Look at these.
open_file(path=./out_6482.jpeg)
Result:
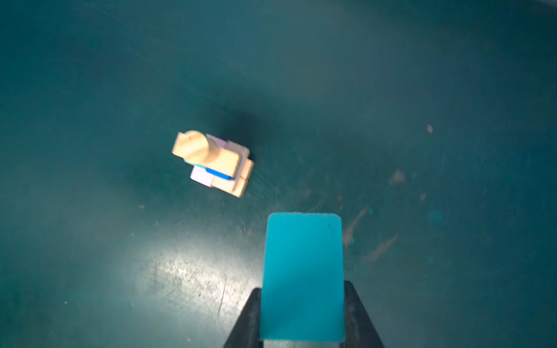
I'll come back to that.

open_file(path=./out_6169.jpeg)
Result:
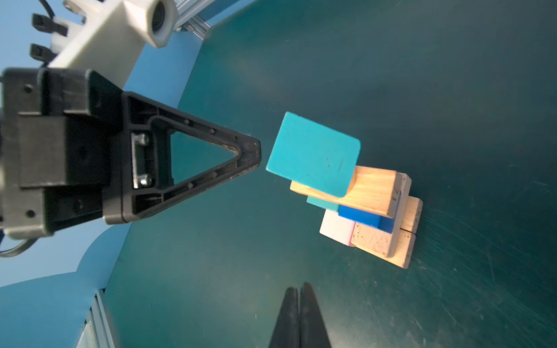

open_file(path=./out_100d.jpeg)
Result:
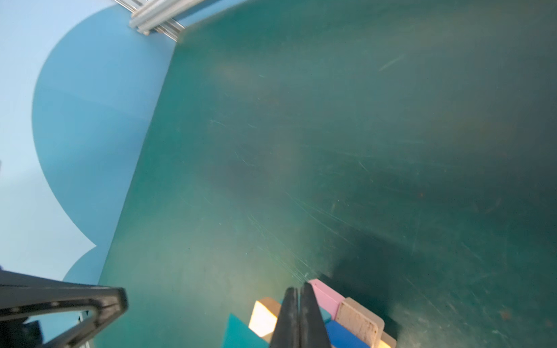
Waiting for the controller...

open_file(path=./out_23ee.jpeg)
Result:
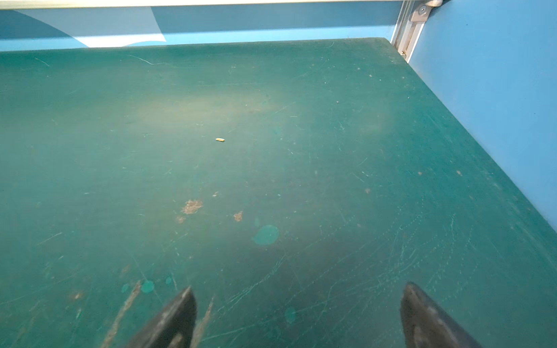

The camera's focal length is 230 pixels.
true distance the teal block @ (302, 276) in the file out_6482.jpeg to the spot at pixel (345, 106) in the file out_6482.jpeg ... 27.6 centimetres
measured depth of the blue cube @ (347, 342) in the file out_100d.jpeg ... 14.5 centimetres
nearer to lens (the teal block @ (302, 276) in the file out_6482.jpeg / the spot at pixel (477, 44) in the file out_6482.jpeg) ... the teal block @ (302, 276) in the file out_6482.jpeg
